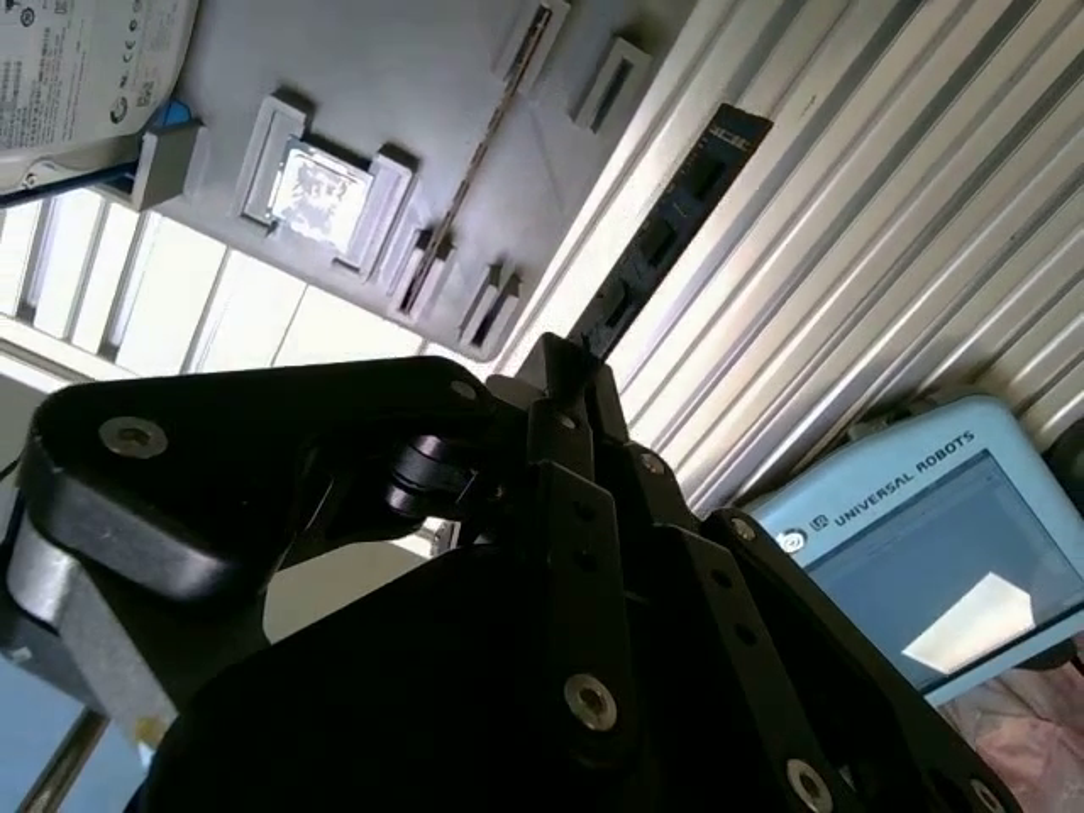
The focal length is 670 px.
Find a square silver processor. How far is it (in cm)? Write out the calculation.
Position in the image: (317, 199)
Edge pixels: (276, 178), (360, 214)
Span in the image = √((360 − 276)² + (214 − 178)²) = 91 px
Physical span ≈ 3.7 cm
Depth = focal length × physical span / span in the image = 670 × 3.7 / 91 = 27.2 cm
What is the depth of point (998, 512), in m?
0.358
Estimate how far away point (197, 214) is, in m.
0.298
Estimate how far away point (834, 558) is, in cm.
36.6
